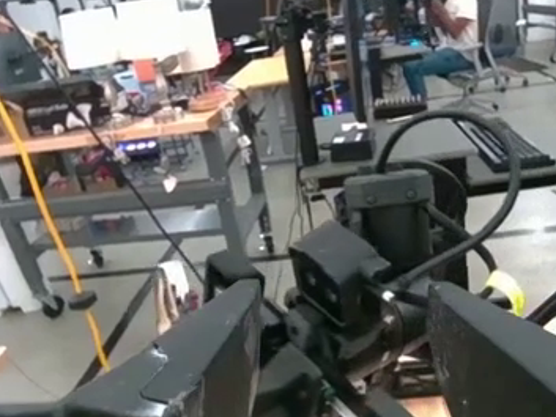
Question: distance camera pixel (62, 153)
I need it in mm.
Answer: 2873 mm.

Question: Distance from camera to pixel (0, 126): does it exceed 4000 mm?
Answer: No

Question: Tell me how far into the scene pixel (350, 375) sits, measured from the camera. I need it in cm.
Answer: It's roughly 30.4 cm from the lens.

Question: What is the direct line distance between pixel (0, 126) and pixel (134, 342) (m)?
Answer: roughly 1.272 m

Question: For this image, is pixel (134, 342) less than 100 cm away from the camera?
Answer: No

